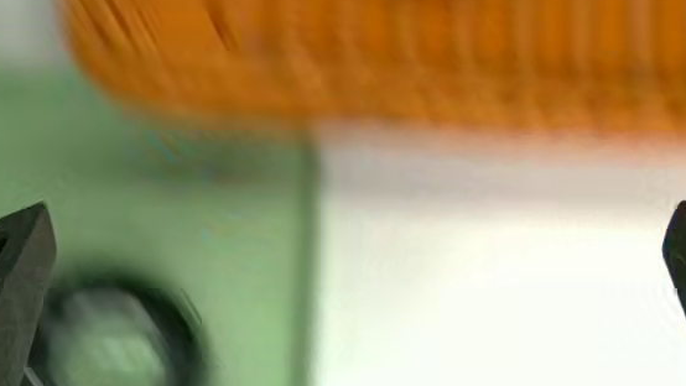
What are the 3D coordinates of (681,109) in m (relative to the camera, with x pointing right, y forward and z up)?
(0.100, 0.249, 0.024)

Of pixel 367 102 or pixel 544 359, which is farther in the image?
pixel 544 359

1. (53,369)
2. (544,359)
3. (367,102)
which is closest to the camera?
(367,102)

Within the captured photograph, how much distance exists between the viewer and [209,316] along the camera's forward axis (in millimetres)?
302

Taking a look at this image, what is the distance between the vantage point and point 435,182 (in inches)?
12.84

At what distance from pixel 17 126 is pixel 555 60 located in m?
0.213

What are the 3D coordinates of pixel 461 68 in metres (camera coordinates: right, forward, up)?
(0.046, 0.326, 0.048)

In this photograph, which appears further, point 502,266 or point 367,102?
point 502,266

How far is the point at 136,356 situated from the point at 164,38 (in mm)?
120

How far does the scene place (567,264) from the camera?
0.326m

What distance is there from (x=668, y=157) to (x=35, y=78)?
25.6 centimetres

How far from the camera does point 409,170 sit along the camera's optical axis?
0.326 meters

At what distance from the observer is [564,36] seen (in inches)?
13.19

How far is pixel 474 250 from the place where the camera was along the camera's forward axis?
1.058 feet

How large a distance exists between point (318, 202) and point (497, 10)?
0.347 ft

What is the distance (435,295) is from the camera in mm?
317

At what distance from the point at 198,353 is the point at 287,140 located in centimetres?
9.0

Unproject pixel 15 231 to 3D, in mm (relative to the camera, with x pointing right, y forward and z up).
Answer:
(-44, 105, -5)

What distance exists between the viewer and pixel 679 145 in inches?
9.78

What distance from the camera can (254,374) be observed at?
300 millimetres

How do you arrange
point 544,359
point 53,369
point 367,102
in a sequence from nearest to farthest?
point 367,102 → point 53,369 → point 544,359

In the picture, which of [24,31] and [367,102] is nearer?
[367,102]

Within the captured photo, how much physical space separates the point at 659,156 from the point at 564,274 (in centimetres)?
6.4
